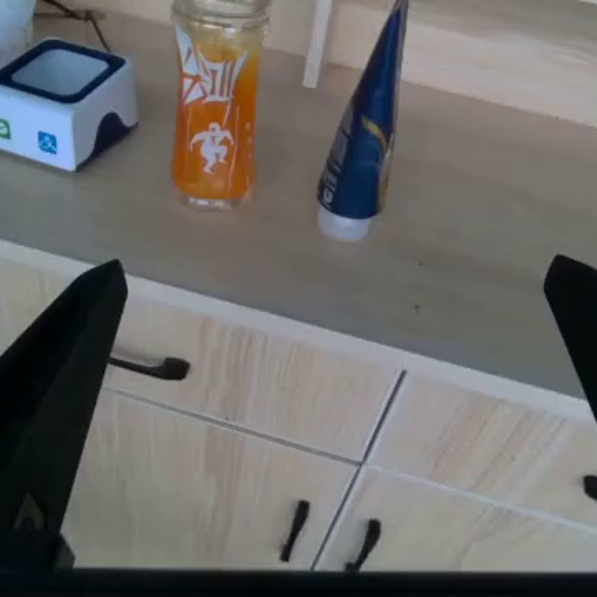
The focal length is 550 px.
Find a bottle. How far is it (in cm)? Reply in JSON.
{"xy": [219, 25], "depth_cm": 35.1}
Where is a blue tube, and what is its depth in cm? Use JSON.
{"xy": [352, 191], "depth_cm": 41.7}
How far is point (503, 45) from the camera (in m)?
0.68
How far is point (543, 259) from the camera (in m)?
0.50
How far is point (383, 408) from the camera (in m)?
0.44
